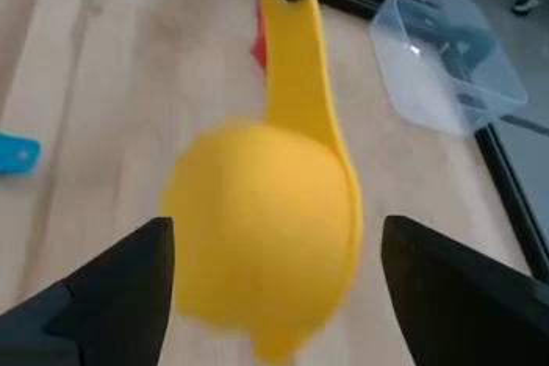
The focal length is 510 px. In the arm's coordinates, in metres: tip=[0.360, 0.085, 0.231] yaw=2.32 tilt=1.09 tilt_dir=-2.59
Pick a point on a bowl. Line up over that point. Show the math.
Bowl: pixel (265, 233)
Going straight down, the gripper lands: below the image
Error right in the image ≈ 0.011 m
Error up in the image ≈ 0.018 m
Image right, in the arm's axes = (cos(yaw), sin(yaw)) = (cos(2.32), sin(2.32)) = (-0.681, 0.732)
Image up, in the arm's axes = (-sin(yaw), cos(yaw)) = (-0.732, -0.681)
Move = error right · image right + error up · image up = 0.011 · (-0.681, 0.732) + 0.018 · (-0.732, -0.681) = (-0.021, -0.004) m
Target = tip + move = (0.360, 0.085) + (-0.021, -0.004) = (0.339, 0.081) m
Distance to move = √((-0.021)² + (-0.004)²) = 0.021 m
Already lined up (within 0.02 m)? 0.021 ≥ 0.02, so no
